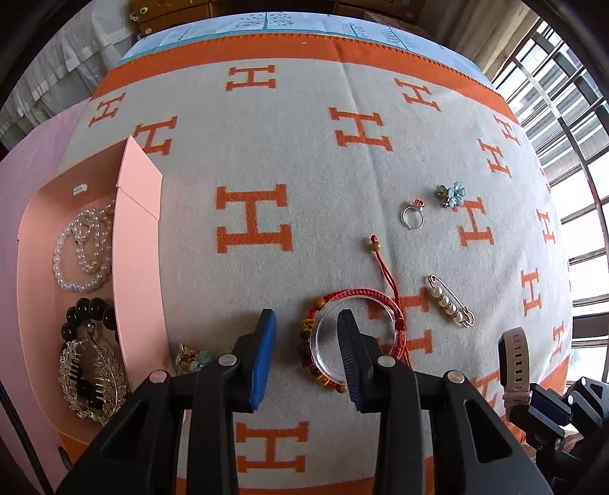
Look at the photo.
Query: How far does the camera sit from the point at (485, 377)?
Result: 13.0 centimetres
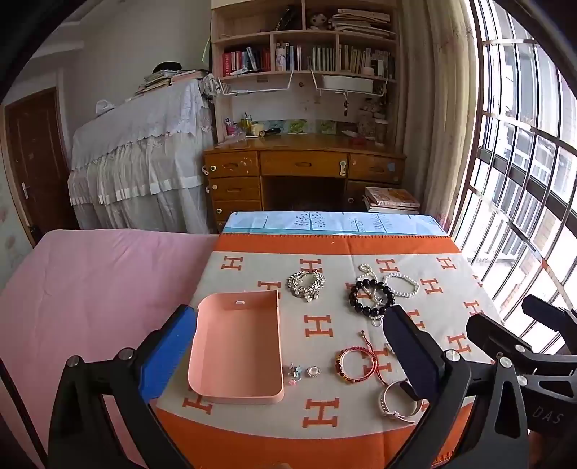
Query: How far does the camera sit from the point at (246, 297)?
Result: 36.0 centimetres
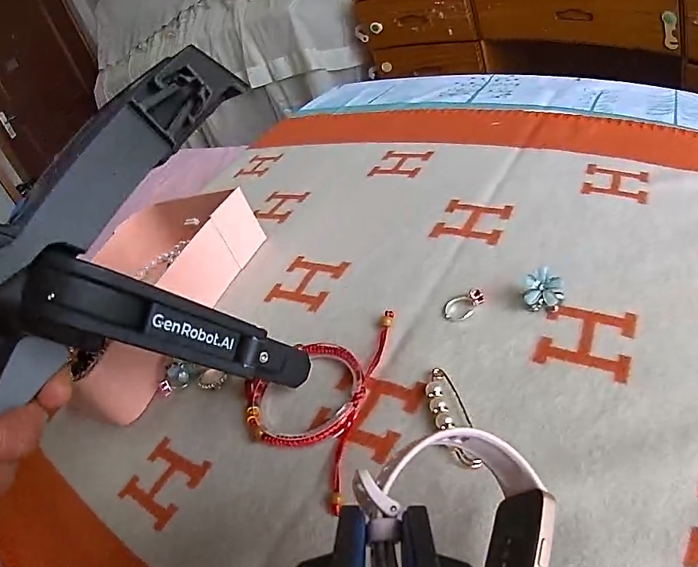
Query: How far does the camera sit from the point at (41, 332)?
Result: 12.0 centimetres
